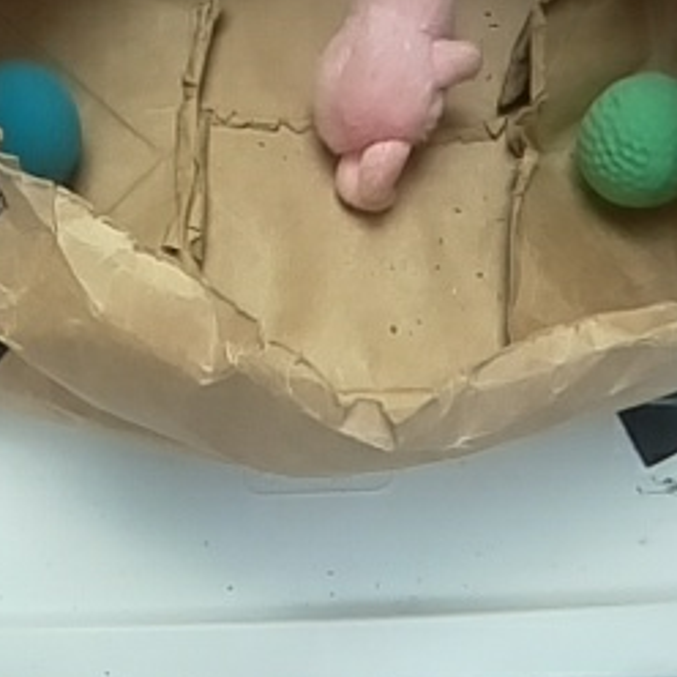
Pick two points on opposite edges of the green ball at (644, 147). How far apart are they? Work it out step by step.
True size ≈ 4.0 cm
Edge pixels: (644, 75), (644, 206)
Size in the image = 206 - 75 = 131 px
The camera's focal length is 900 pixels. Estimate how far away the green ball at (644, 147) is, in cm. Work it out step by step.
Distance from the camera = focal length · true size / size in the image = 900 · 4.0 / 131 = 27.5 cm
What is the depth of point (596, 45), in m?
0.29
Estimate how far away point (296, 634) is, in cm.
28.8
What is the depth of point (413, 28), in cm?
27.0
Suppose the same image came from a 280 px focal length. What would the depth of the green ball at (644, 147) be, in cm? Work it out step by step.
Distance from the camera = focal length · true size / size in the image = 280 · 4.0 / 131 = 8.5 cm
